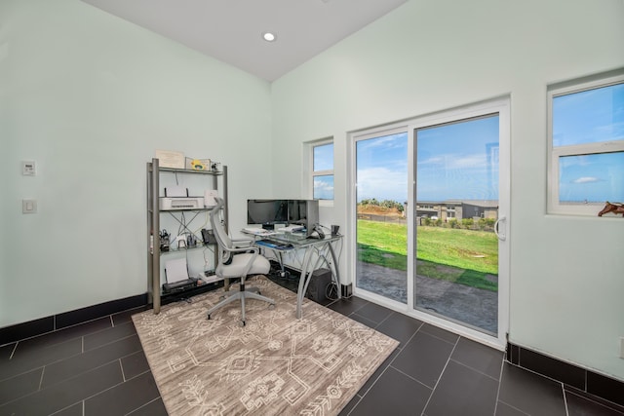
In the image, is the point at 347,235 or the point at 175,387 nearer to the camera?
the point at 175,387

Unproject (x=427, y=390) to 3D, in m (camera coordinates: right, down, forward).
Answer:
(0.79, 1.25, 1.58)

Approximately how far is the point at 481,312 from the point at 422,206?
114 centimetres

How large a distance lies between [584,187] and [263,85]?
4091mm

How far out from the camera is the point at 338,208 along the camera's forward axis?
308 cm

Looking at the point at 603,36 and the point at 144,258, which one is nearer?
the point at 603,36

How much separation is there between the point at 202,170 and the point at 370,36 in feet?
8.54

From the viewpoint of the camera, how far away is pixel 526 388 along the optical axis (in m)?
1.60

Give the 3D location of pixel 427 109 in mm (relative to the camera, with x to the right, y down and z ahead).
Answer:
(1135, -968, 2262)

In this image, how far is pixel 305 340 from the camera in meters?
2.10

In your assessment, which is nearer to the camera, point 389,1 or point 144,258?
point 389,1

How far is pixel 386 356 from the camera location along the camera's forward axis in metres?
1.91

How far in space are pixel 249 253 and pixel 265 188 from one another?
1503 mm

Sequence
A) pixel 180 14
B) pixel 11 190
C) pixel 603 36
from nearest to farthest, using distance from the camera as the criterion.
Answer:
pixel 603 36 < pixel 11 190 < pixel 180 14

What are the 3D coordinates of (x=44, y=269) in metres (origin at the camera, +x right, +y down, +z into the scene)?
(-2.60, 0.60, 2.23)

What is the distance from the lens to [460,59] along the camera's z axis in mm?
2059

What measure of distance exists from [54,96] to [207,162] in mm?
1474

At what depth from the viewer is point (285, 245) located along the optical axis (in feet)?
8.77

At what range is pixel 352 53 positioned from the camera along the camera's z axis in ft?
9.30

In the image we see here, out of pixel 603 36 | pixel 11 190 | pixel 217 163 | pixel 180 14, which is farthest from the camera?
pixel 217 163

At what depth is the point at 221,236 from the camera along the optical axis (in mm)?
2441

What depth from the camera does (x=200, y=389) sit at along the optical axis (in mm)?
1570

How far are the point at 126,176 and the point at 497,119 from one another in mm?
3856
